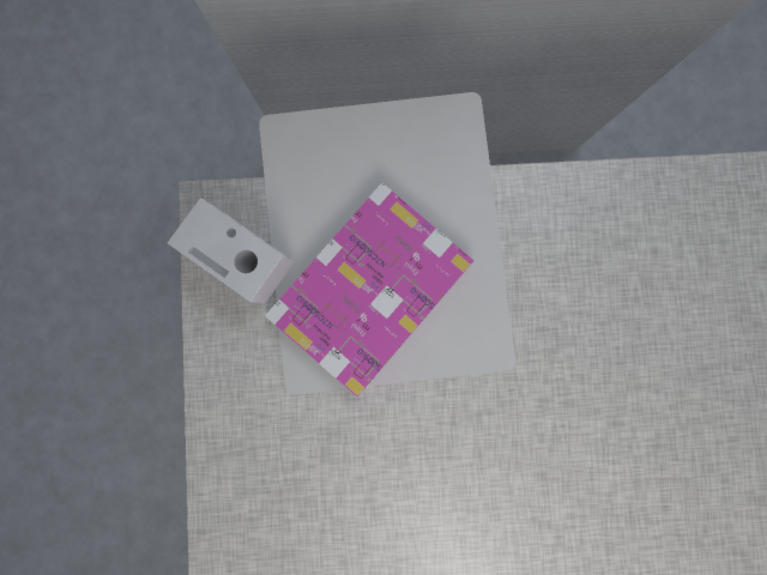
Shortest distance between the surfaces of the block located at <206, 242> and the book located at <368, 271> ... 0.6 inches
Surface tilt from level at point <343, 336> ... 0 deg
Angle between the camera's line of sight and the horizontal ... 87 deg
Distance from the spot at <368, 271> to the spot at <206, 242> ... 8.1 inches
